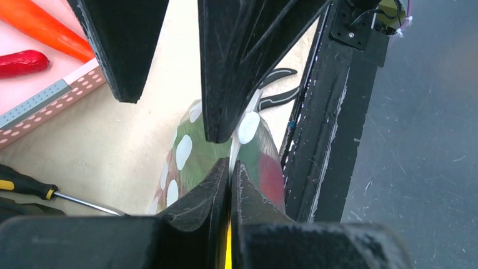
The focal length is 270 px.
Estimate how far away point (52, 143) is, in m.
0.36
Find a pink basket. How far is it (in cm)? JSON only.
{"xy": [57, 84], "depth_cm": 29.9}
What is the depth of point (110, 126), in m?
0.38
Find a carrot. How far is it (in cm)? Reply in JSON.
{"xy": [7, 4], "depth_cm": 34.5}
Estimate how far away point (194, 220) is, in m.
0.07
